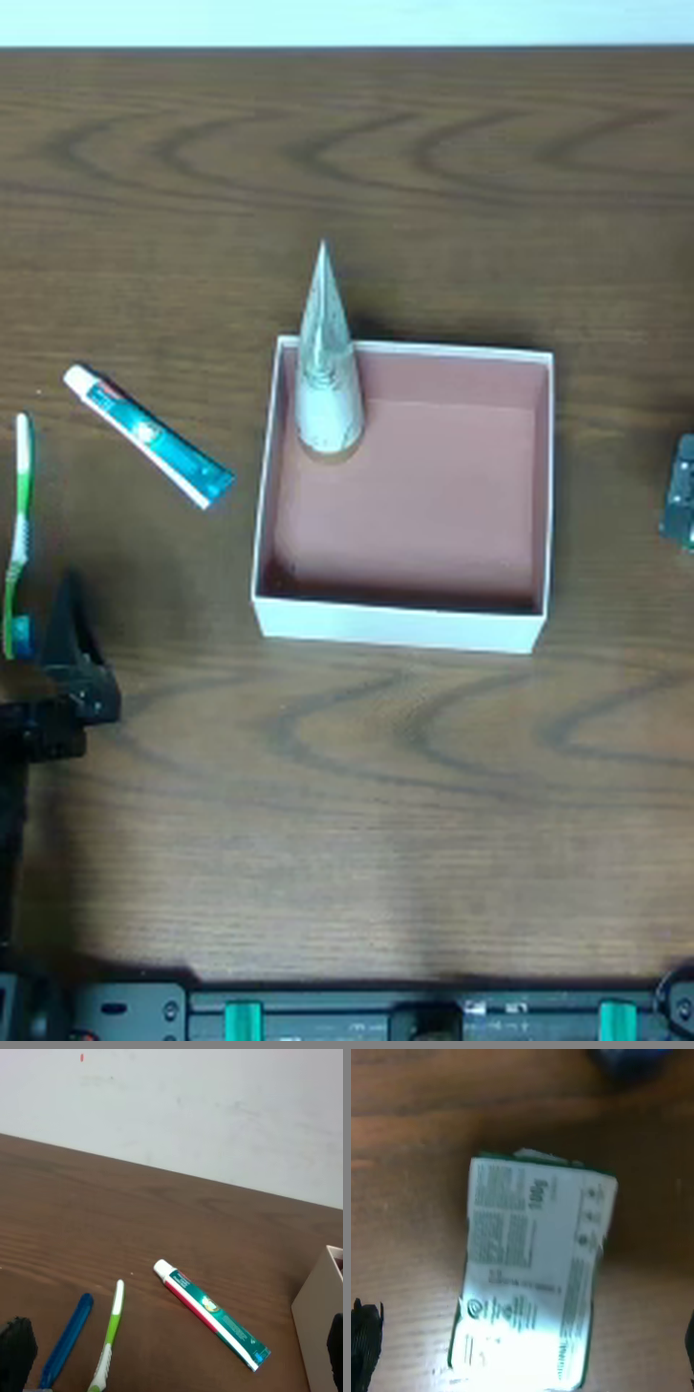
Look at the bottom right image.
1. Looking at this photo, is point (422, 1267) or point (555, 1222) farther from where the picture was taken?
My answer is point (422, 1267).
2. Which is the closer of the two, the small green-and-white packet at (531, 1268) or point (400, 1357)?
I'd say the small green-and-white packet at (531, 1268).
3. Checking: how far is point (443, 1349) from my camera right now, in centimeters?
Roughly 14.9 cm from the viewpoint.
